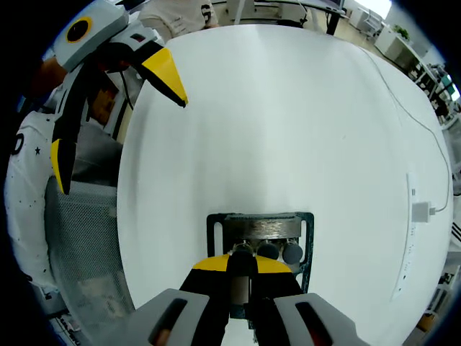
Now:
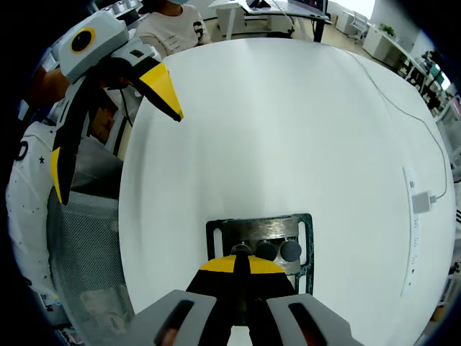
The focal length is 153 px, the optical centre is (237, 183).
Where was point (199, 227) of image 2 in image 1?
[198, 219]
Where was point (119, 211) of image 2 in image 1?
[118, 199]
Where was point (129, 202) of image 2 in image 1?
[128, 189]
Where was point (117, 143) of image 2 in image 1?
[116, 126]
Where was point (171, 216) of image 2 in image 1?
[170, 207]
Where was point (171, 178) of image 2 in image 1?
[171, 167]
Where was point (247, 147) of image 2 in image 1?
[252, 138]
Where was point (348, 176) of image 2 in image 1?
[353, 178]
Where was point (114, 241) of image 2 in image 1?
[113, 229]
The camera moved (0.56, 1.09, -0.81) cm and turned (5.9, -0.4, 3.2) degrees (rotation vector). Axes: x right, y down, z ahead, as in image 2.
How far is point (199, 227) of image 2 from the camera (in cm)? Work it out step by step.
In image 1: (198, 219)
Lens distortion: small
With the camera's turn undone = (198, 219) rotated by (-5.9, 0.4, -3.2) degrees = (201, 238)
Disparity in y = 238 - 227 = 11 px
Pixels from centre = 238 - 183 = 55 px
Depth = (focal length * move down - pixels from centre * move ahead) / disparity = (153 * 1.09 - 55 * (-0.81)) / 11 = (166.77 - (-44.55)) / 11 = 211.32 / 11 = 19.2 cm
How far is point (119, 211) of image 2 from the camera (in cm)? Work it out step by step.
In image 1: (118, 199)
Lens distortion: too large to triangulate
Depth by eye ≈ 21.9 cm
